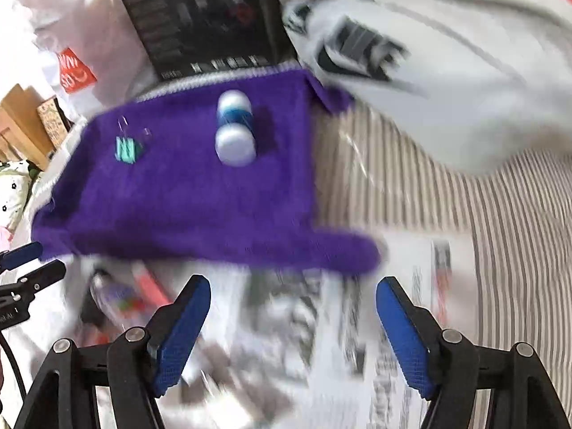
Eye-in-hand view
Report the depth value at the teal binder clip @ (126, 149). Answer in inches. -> About 11.5 inches.
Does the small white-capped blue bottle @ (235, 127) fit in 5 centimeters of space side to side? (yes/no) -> Yes.
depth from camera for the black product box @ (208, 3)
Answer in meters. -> About 0.273 meters.
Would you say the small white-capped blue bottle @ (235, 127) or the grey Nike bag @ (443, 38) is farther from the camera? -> The small white-capped blue bottle.
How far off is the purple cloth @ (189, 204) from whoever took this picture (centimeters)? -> About 24.6 centimeters.
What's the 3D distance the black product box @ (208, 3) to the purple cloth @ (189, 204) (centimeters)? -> About 26.7 centimeters.
